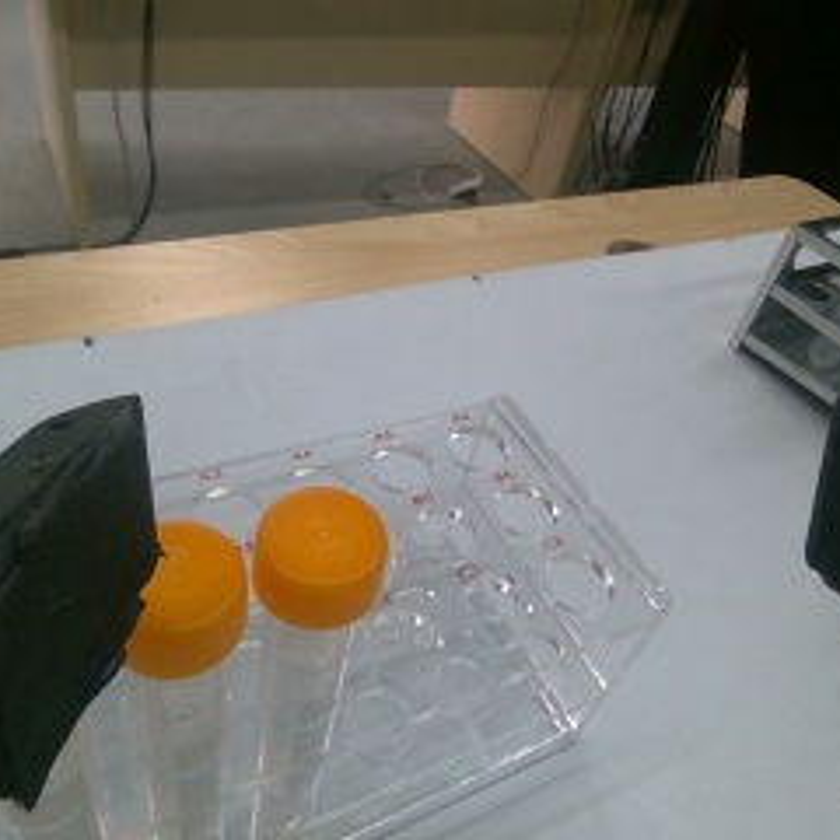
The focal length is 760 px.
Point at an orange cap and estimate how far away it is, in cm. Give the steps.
Pixel: (323, 533)
Edges: (320, 488), (320, 628)
Span in the image = 628 - 488 = 140 px
Physical span ≈ 2.2 cm
Depth = focal length * physical span / span in the image = 760 * 2.2 / 140 = 11.9 cm
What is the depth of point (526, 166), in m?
1.971
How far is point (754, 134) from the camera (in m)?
1.429
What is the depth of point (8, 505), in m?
0.067
